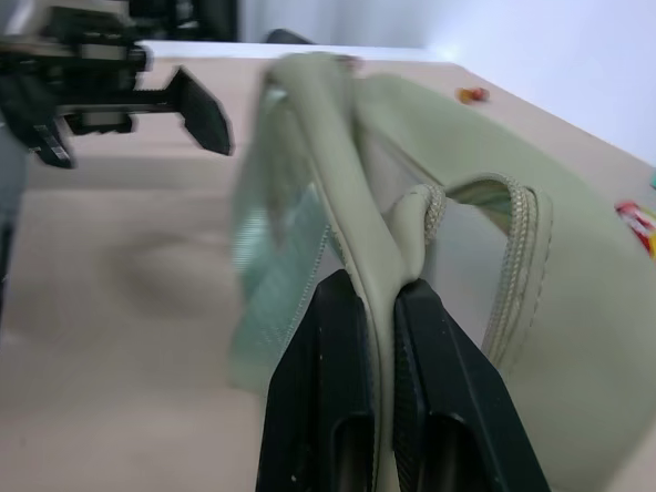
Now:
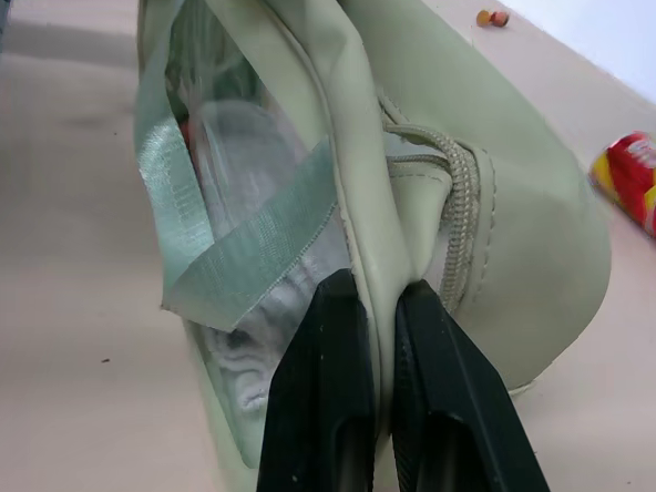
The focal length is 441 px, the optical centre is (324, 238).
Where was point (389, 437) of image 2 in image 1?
on the gripper
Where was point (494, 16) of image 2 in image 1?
[476, 93]
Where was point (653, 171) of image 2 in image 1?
[648, 240]
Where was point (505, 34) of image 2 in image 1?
[491, 108]
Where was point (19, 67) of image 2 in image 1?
[45, 205]
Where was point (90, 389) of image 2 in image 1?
out of view
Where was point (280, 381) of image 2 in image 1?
on the gripper
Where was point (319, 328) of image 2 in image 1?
on the gripper
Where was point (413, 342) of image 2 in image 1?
on the gripper
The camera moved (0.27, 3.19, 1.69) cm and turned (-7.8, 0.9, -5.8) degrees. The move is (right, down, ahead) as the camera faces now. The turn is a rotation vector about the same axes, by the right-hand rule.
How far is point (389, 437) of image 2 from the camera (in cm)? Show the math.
Same point in image 1: it moves with the camera, so can't triangulate
Depth by eye ≈ 7.4 cm
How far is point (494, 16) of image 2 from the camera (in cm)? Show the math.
Same point in image 1: (476, 93)
Lens distortion: small
Corrected for the turn = (476, 93) rotated by (7.8, -0.9, 5.8) degrees = (494, 41)
Disparity in y = 41 − 16 = 25 px
Pixels from centre = 41 − 238 = -197 px
Depth = (focal length × move down − pixels from centre × move ahead) ÷ disparity = (441 × 3.19 − (-197) × 1.69) ÷ 25 = (1406.79 − (-332.93)) ÷ 25 = 1739.72 ÷ 25 = 69.6 cm
